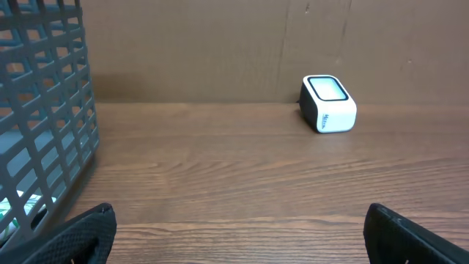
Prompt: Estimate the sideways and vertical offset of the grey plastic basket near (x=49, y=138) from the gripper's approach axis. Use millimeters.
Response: Left 199 mm, down 45 mm.

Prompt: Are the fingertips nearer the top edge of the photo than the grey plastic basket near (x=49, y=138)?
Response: No.

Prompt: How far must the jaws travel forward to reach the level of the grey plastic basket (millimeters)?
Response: 153 mm.

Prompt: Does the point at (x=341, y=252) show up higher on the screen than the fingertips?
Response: No.

